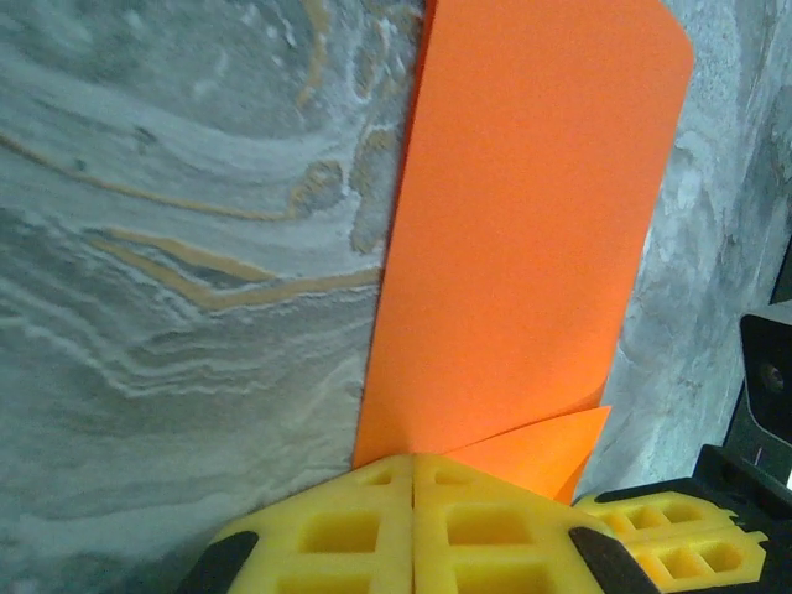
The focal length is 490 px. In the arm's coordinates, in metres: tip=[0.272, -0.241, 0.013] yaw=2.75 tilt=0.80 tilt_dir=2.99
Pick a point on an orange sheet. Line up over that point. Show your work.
Orange sheet: pixel (548, 104)
Going straight down, the gripper lands at: (403, 476)
Offset right in the picture ≈ 0.038 m
Offset up in the picture ≈ 0.070 m
Picture right, in the arm's axes = (cos(yaw), sin(yaw)) = (cos(2.75), sin(2.75)) = (-0.924, 0.382)
Picture up, in the arm's axes = (-sin(yaw), cos(yaw)) = (-0.382, -0.924)
Move = offset right · picture right + offset up · picture up = 0.038 · (-0.924, 0.382) + 0.070 · (-0.382, -0.924) = (-0.062, -0.050) m
New position = tip + move = (0.272, -0.241) + (-0.062, -0.050) = (0.210, -0.291) m
Length of the move = √((-0.062)² + (-0.050)²) = 0.080 m
Lined up before moving (within 0.02 m)? 0.080 ≥ 0.02, so no
